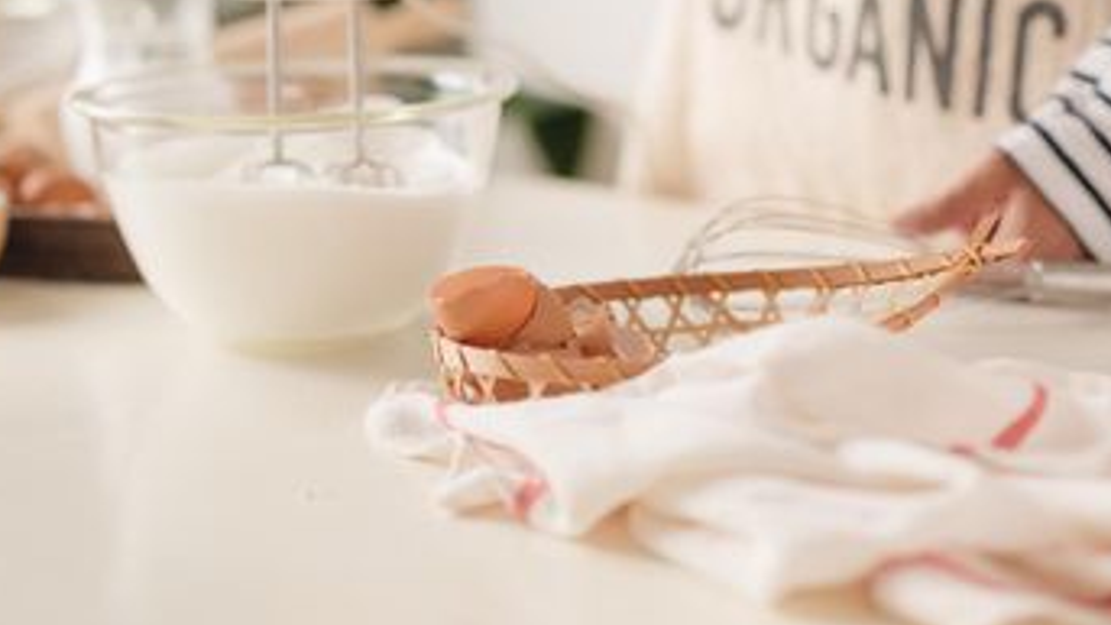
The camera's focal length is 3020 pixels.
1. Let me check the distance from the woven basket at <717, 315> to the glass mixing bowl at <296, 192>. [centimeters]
Around 22.4 centimeters.
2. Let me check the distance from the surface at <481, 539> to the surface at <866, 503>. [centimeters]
Around 17.6 centimeters.
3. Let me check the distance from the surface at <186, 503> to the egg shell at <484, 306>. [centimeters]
Around 16.3 centimeters.
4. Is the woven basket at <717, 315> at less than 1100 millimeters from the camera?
no
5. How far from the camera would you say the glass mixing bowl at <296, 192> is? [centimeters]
About 153.2 centimeters from the camera.
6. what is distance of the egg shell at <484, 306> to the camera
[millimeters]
1389 millimeters.
